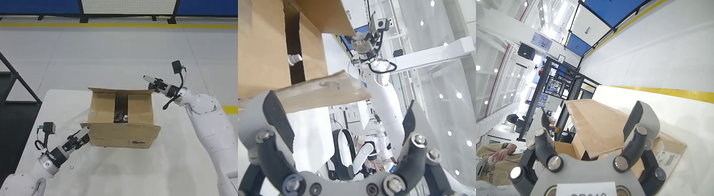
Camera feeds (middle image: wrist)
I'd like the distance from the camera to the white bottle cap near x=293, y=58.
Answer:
approximately 0.294 m
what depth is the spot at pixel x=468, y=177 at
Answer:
approximately 5.382 m
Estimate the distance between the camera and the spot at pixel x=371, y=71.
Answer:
approximately 0.486 m
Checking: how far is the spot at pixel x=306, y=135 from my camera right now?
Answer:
approximately 0.522 m
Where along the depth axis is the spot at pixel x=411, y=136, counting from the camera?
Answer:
approximately 0.088 m
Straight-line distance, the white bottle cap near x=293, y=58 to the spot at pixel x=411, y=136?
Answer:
approximately 0.295 m
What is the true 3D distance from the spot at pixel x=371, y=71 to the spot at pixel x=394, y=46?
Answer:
approximately 6.188 m
